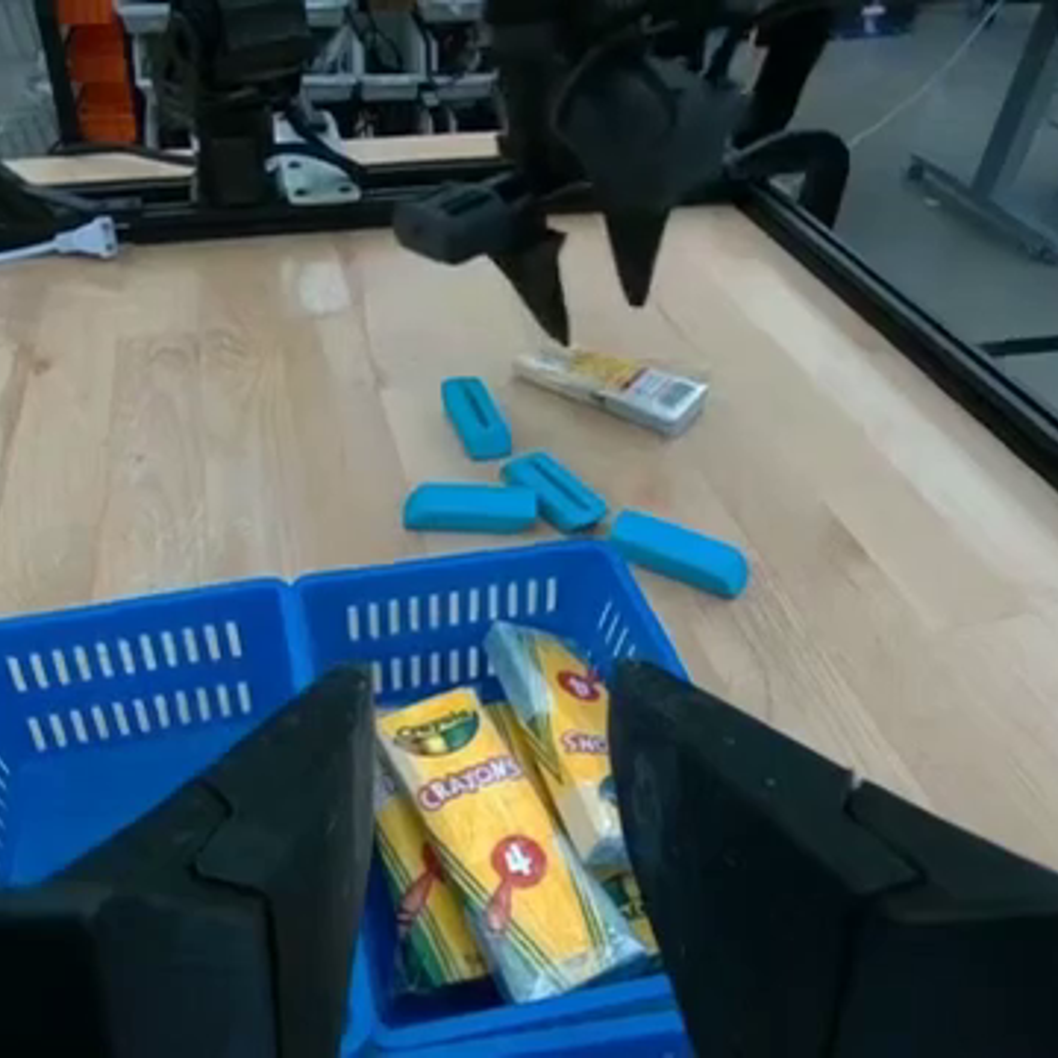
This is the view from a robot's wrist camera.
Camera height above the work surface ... 0.271 m.
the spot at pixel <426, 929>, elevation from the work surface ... 0.021 m.
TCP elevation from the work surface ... 0.187 m.
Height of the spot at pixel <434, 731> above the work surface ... 0.040 m.
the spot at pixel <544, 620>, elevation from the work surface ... 0.028 m.
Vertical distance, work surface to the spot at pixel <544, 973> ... 0.035 m.
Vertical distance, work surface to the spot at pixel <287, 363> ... 0.000 m.
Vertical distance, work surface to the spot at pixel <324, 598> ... 0.050 m.
